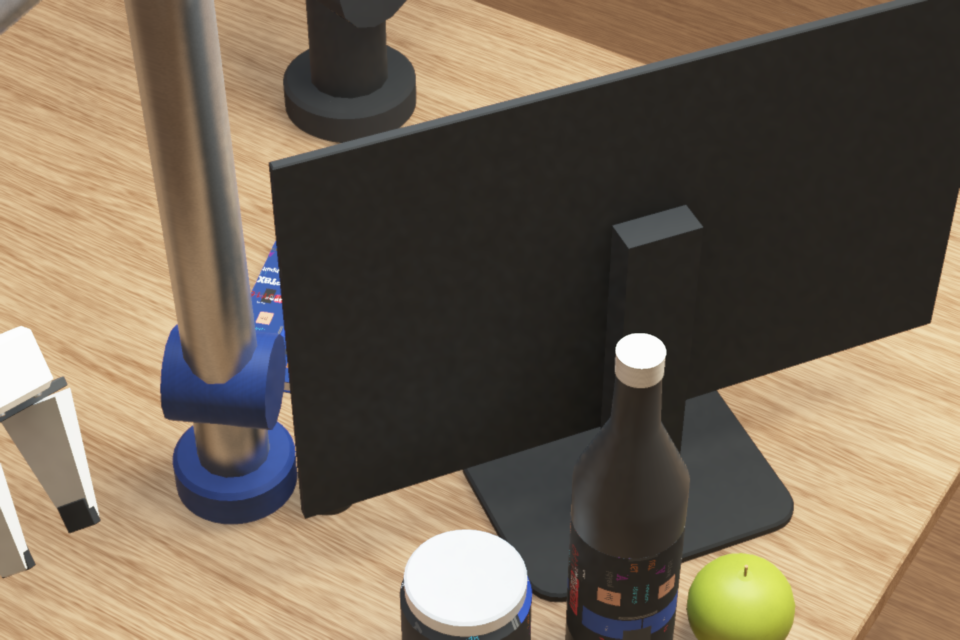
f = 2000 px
Let me check the distance from pixel (665, 48) to the jar located at (465, 590).
(A) 0.45 metres
(B) 0.21 metres
(C) 0.95 metres
(D) 2.02 metres
(D)
Tell me the distance between the monitor located at (603, 238) and pixel (877, 630).
(A) 5.75 metres
(B) 3.40 metres
(C) 1.19 metres
(D) 2.01 metres
(C)
What is the distance between the camera and the bottle located at (628, 511)?
(A) 2.67 metres
(B) 1.27 metres
(B)
Depth estimate for pixel (566, 635), please.
(A) 2.43 metres
(B) 1.40 metres
(C) 4.20 metres
(B)
What distance separates the monitor located at (603, 238) from the camera?
(A) 2.83 metres
(B) 1.34 metres
(B)
Quick sanity check: the jar located at (465, 590) more than 3 metres out from the camera?
(A) No
(B) Yes
(A)
Is the camera closer to pixel (527, 249) than to pixel (665, 48)?
(A) Yes
(B) No
(A)
Say the depth of pixel (877, 630).
(A) 3.89 metres
(B) 2.38 metres
(B)
